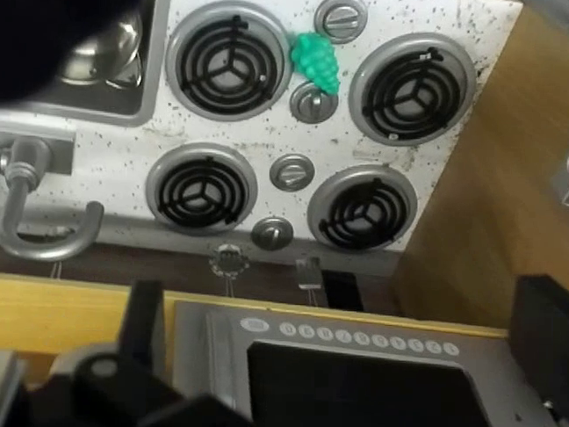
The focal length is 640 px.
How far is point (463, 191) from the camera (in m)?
0.716
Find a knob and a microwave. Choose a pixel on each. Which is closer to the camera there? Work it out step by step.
Knob: pixel (314, 108), depth: about 70.3 cm
Microwave: pixel (361, 384), depth: about 53.0 cm
Compare the depths: 53.0 < 70.3
Answer: microwave
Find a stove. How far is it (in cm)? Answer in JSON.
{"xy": [265, 136], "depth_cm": 73.3}
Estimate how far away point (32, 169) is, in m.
0.713
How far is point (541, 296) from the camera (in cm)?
14.7
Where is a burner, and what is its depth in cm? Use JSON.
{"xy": [231, 71], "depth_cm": 67.8}
